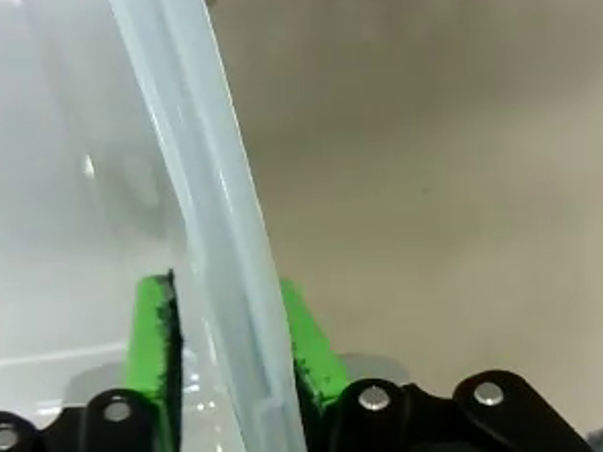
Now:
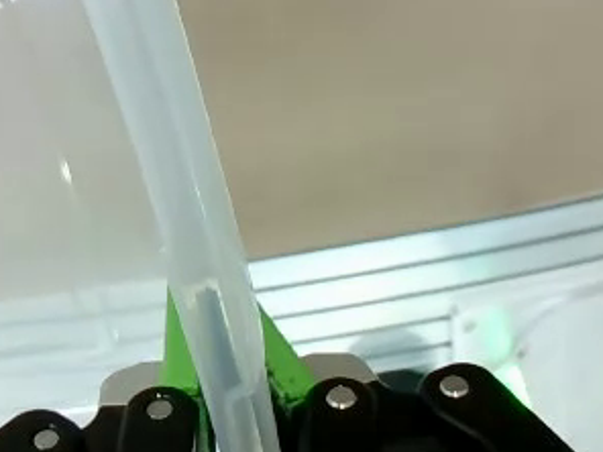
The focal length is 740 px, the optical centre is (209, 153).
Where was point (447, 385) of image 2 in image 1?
on the gripper
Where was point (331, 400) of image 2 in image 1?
on the gripper
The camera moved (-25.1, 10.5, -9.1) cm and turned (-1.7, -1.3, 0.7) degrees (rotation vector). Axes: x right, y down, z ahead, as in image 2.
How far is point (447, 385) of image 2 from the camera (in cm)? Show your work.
Same point in image 1: it moves with the camera, so can't triangulate
Estimated depth ≈ 10.6 cm
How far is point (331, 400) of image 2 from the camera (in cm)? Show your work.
Same point in image 1: it moves with the camera, so can't triangulate
Estimated depth ≈ 10.2 cm
